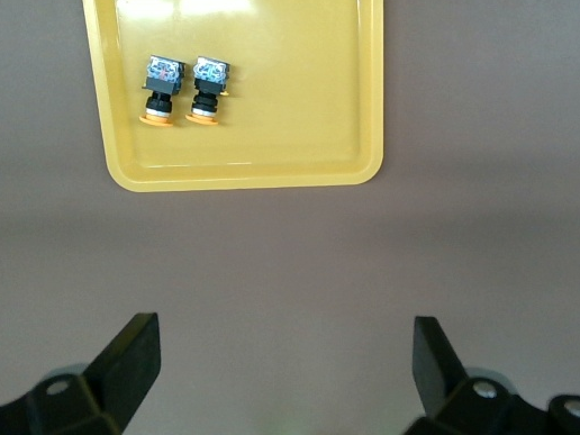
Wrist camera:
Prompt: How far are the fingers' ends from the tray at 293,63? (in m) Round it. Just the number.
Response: 0.41

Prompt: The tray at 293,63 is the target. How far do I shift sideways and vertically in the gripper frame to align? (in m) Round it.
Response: left: 0.02, up: 0.14

